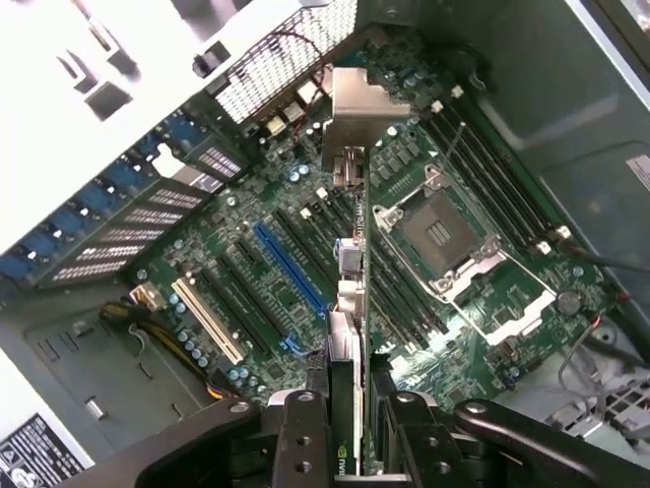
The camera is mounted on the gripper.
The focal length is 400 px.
Input: Say how far pixel (169, 418) is from pixel (441, 427). [cm] Digits only.
Output: 24.4
Input: The shared motherboard @ (275, 198) is further than pixel (441, 427) by how much? [cm] Digits only.
Output: 25.0
Input: Work out how far pixel (562, 196) is from the camera's viewpoint. [cm] Digits only.
Output: 31.9
Input: What is the distance between the camera and pixel (98, 19)? [cm] Digits only.
Output: 35.0
Input: Give the depth of pixel (103, 293) relative to the camera. [cm] Digits only.
Output: 30.6
Input: How far is the shared motherboard @ (275, 198) to pixel (211, 370)? [cm] Digits only.
Output: 15.6
Input: Please give distance of pixel (98, 19) from pixel (103, 293). [cm] Digits only.
Output: 24.3
